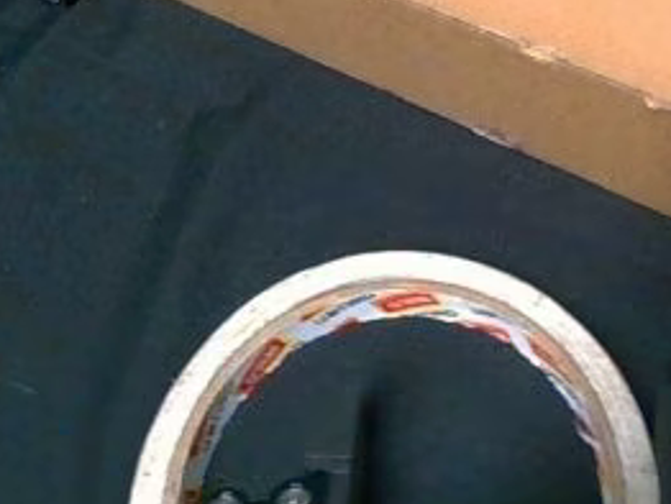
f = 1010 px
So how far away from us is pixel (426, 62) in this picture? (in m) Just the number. 0.212
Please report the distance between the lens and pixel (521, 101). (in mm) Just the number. 202
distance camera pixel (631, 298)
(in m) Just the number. 0.200
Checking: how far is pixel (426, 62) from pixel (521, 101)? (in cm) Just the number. 2.3
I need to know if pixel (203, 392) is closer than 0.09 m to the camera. No
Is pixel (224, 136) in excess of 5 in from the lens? Yes
